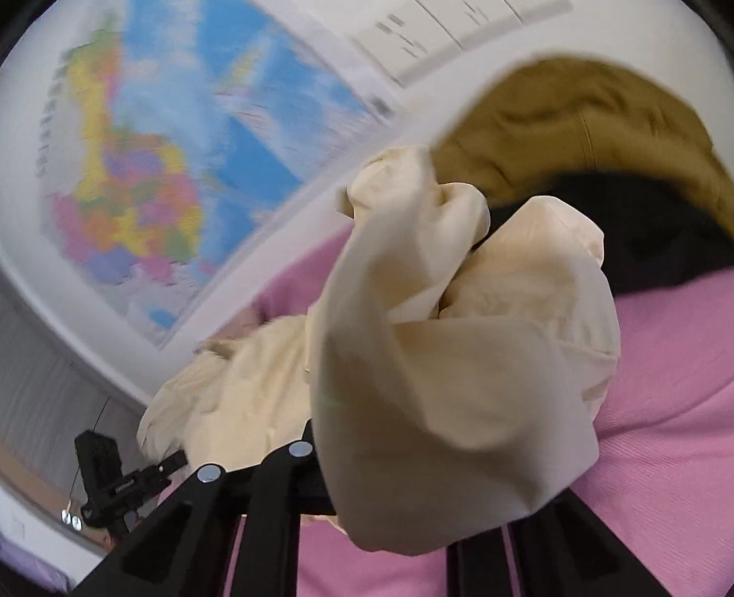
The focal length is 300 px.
Is the colourful world map seen at [173, 152] at less than 7in from the camera? (Y/N)
=> N
Is the spot at [468, 106] or is the spot seen at [586, 124] the farther one from the camera?
=> The spot at [468, 106]
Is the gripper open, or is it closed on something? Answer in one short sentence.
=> The gripper appears to be closed on some fabric.
depth from camera for the spot at [258, 97]
Round it.
=> 12in
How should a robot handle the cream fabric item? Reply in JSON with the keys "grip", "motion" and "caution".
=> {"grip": "pinch a fold of the fabric firmly", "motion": "lift slowly and smoothly", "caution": "avoid snagging or dragging the loose cloth"}
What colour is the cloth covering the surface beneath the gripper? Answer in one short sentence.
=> The cloth covering the surface is pink.
Checking: how far is the spot at [597, 178] from my camera right now? Round it.
=> 6in
